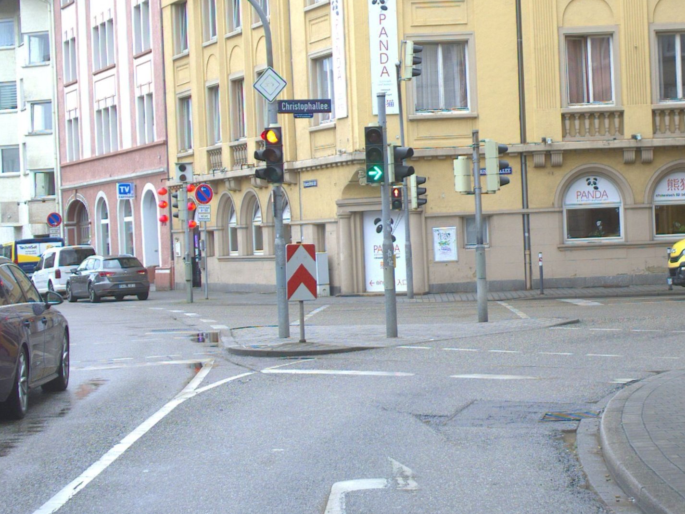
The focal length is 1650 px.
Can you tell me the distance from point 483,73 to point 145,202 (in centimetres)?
2246

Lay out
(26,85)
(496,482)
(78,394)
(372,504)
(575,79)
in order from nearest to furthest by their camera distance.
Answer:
(372,504), (496,482), (78,394), (575,79), (26,85)

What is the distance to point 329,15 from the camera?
4520 centimetres

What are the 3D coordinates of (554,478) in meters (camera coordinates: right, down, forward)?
(1.34, 1.39, 10.39)

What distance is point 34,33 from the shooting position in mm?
78320

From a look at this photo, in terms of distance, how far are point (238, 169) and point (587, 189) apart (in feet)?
42.1

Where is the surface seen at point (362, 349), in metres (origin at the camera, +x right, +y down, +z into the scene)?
(0.27, 1.19, 21.49)

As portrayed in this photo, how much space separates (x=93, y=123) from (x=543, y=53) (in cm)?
3124

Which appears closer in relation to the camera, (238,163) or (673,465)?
(673,465)

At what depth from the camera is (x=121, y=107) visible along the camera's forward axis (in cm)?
6522

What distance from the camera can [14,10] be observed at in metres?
79.2

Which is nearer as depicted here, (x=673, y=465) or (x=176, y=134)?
(x=673, y=465)

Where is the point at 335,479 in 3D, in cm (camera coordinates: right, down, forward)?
(-5, 139, 1035)

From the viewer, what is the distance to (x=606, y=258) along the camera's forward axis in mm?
42721

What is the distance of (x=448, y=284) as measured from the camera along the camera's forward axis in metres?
42.9

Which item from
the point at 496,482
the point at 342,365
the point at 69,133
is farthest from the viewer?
the point at 69,133

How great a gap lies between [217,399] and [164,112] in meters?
45.1

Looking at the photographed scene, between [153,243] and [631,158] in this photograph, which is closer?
[631,158]

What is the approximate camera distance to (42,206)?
78382 mm

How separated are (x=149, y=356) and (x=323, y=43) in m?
25.0

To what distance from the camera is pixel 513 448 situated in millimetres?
11791

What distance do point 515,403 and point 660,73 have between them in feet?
93.1

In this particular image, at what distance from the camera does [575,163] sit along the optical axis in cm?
4273
